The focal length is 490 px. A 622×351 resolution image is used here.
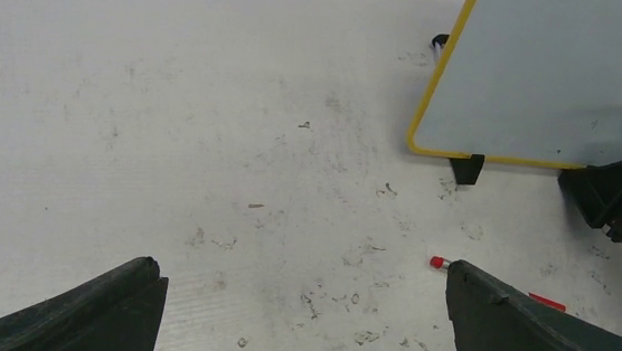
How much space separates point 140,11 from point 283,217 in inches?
8.66

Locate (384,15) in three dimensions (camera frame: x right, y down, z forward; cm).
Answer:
(7.8, -16.8, 52.3)

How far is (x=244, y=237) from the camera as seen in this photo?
38.4 cm

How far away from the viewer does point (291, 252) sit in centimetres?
39.0

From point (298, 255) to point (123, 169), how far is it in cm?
15.2

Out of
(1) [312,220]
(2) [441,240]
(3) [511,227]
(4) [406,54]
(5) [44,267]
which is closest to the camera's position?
(5) [44,267]

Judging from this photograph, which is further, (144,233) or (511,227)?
(511,227)

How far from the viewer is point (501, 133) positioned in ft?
1.44

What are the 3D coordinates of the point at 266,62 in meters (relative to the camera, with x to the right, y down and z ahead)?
(-0.040, -0.103, 0.455)

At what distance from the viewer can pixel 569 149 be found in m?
0.47

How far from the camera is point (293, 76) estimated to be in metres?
0.46

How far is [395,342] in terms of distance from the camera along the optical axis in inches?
15.24

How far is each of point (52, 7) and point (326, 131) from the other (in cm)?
25.0

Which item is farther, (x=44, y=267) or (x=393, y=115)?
(x=393, y=115)

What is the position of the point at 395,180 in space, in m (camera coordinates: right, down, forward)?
(0.078, 0.005, 0.447)

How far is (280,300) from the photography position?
372mm

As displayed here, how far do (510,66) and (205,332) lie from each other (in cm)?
31.4

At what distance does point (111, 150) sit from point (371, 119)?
23.3cm

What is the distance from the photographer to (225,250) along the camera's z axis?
0.38 m

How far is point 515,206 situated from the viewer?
18.87 inches

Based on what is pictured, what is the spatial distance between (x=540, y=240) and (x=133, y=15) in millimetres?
435

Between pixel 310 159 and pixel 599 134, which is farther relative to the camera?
pixel 599 134

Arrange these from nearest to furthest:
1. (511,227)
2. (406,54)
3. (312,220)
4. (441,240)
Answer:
(312,220) < (441,240) < (511,227) < (406,54)
